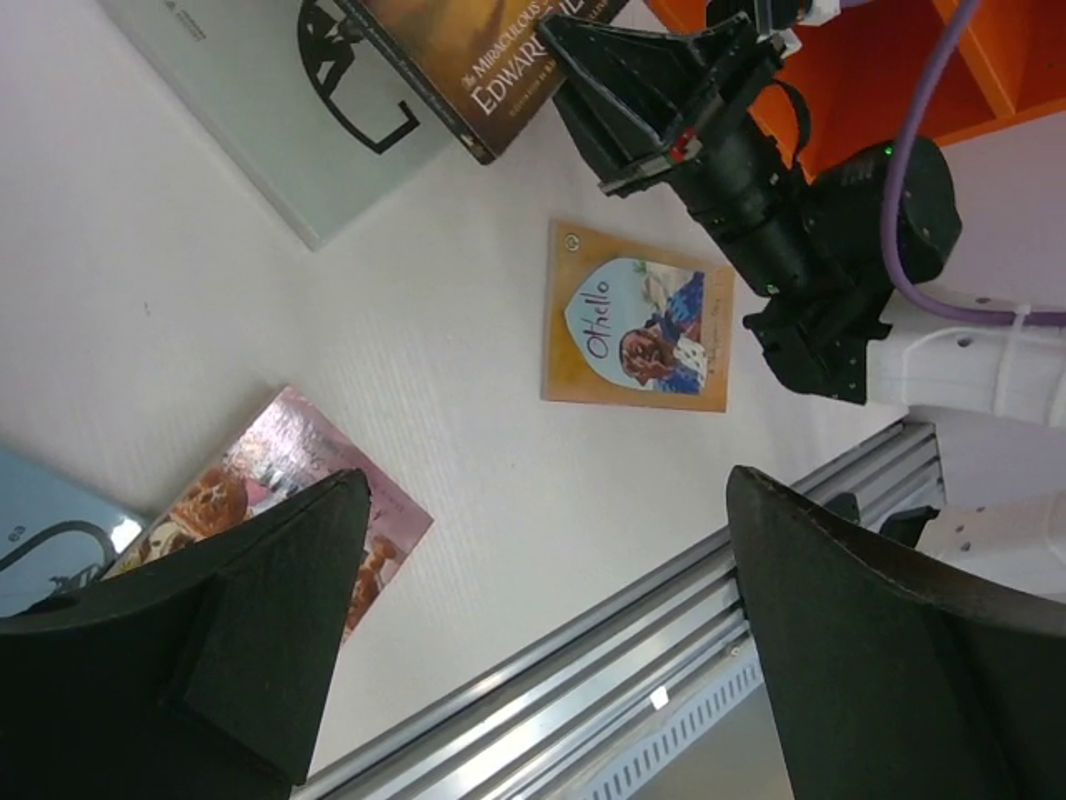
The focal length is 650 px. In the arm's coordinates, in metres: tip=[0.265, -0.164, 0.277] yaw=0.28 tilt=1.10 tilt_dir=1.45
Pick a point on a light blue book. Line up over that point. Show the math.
Light blue book: at (64, 534)
Spot straight below the gripper: (278, 471)
Error right in the image ≈ -0.091 m
Error up in the image ≈ -0.028 m
Image right, in the arm's axes = (cos(yaw), sin(yaw)) = (cos(0.28), sin(0.28)) = (0.961, 0.276)
Image up, in the arm's axes = (-sin(yaw), cos(yaw)) = (-0.276, 0.961)
Move = error right × image right + error up × image up = -0.091 × (0.961, 0.276) + (-0.028) × (-0.276, 0.961) = (-0.080, -0.052) m
New position = tip + move = (0.265, -0.164) + (-0.080, -0.052) = (0.185, -0.216) m
Distance to move = √((-0.080)² + (-0.052)²) = 0.095 m
Lined up already (within 0.02 m)? 0.095 ≥ 0.02, so no
